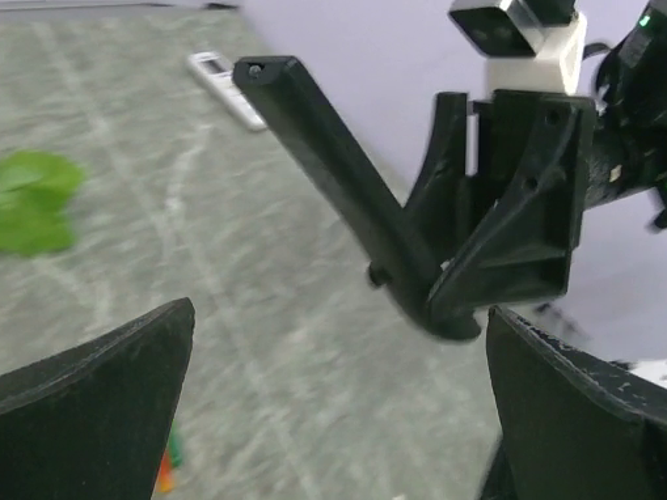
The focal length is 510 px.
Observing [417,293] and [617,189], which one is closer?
[417,293]

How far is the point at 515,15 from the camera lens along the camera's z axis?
0.808 ft

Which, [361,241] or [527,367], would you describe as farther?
[361,241]

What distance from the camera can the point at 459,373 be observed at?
611 mm

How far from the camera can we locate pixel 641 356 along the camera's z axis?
0.777 metres

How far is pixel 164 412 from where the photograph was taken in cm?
13.0

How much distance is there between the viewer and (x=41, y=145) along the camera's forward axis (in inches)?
19.50

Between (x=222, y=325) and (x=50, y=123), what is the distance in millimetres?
265

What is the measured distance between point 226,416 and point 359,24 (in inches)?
24.18

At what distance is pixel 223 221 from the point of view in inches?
21.99

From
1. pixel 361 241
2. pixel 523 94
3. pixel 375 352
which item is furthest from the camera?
pixel 375 352

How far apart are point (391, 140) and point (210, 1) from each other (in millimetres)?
362

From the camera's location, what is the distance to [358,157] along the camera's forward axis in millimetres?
201

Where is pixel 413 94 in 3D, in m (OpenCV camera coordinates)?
(0.123, -0.238, 0.785)

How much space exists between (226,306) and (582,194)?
1.133 ft

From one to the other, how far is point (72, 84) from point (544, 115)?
51.3 cm

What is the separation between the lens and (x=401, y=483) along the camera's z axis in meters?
0.478

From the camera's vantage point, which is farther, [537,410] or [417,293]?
[417,293]

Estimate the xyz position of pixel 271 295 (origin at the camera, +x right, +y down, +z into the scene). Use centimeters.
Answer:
(-6.3, 4.7, 53.3)

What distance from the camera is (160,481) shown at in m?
0.371

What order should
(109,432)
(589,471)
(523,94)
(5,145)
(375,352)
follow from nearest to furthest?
(589,471) < (109,432) < (523,94) < (5,145) < (375,352)

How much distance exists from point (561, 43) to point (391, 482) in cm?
39.5

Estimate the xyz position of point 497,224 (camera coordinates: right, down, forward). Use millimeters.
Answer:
(79, -12, 242)
